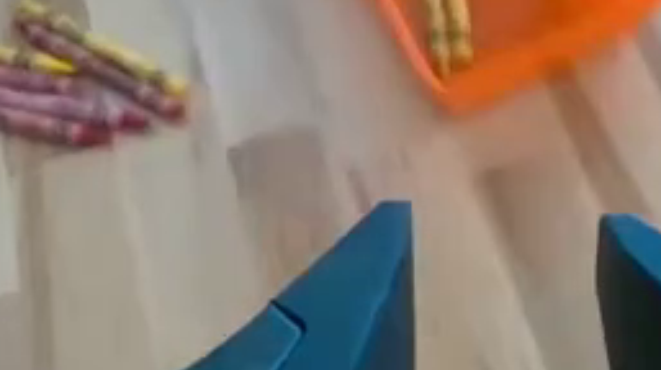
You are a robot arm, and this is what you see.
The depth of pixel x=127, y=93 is 14 inches.
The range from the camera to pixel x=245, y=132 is 14 inches.
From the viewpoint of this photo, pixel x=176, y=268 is 13 inches away.
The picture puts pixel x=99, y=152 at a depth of 14 inches.
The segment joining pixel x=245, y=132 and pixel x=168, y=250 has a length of 2 inches.
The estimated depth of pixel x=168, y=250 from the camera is 13 inches.
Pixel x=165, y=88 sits 14 inches from the camera.
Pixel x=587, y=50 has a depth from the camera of 13 inches.
